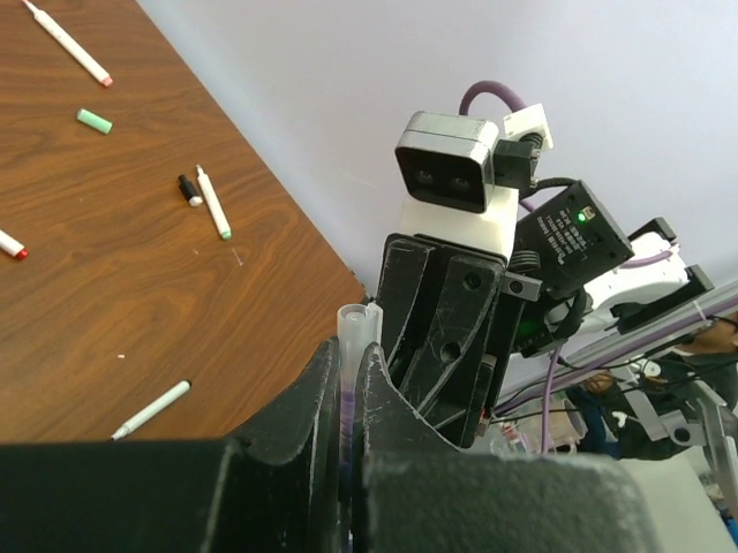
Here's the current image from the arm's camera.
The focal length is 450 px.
Operator: Identify the one closer to the camera: the point at 667,333 or the point at 697,294.
A: the point at 667,333
B: the point at 697,294
Robot: B
Operator: Report the point-to-point distance between the point at 556,532 and the point at 697,294.
A: 31.0cm
B: 52.1cm
C: 18.5cm
D: 11.0cm
Robot: B
Operator: Give an estimate of the distance between the point at 366,244 and the point at 37,327.
A: 55.8cm
B: 115.0cm
C: 27.1cm
Robot: A
Operator: Can you measure the point at 667,333 to the point at 458,235?
A: 66.9cm
B: 46.6cm
Robot: A
Operator: The point at 556,532 or the point at 37,327: which one is farther away from the camera?
A: the point at 37,327
B: the point at 556,532
Robot: A
